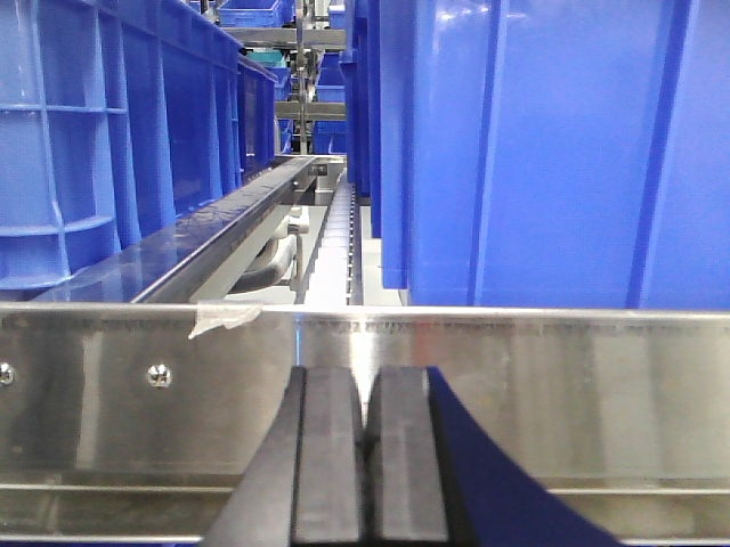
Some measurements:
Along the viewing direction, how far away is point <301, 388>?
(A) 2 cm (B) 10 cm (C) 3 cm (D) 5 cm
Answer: B
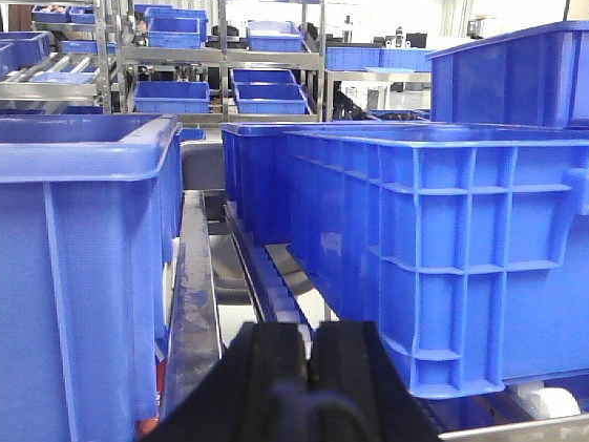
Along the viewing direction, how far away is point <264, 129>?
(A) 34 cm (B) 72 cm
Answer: B
